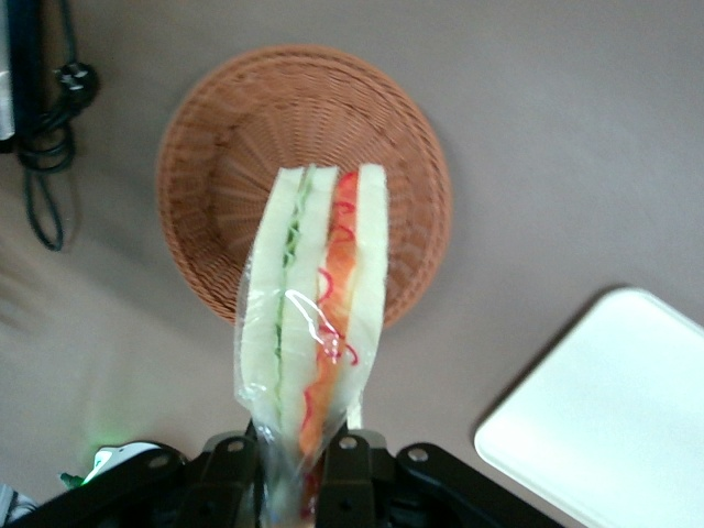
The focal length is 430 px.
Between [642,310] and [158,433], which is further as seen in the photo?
[158,433]

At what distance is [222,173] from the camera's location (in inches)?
17.93

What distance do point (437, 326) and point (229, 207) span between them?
0.266 metres

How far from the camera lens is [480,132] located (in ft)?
1.354

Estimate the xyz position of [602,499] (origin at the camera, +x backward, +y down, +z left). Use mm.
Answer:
(-510, 277, -298)

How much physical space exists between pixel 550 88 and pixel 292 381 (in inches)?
14.86

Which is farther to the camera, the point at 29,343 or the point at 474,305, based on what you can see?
the point at 29,343

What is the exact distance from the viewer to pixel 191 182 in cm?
44.3

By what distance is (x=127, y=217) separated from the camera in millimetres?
510

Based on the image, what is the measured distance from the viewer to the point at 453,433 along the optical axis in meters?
0.523

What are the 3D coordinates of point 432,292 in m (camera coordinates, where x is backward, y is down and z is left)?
(-0.471, 0.025, -0.086)

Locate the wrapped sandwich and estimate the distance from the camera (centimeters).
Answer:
(312, 320), 15.3 centimeters

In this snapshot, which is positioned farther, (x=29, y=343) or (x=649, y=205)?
(x=29, y=343)

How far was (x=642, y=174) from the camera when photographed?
15.69 inches

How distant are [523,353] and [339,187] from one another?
0.366m

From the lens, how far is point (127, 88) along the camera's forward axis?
460 millimetres

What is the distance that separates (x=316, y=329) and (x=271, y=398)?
0.092ft

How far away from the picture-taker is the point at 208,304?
456mm
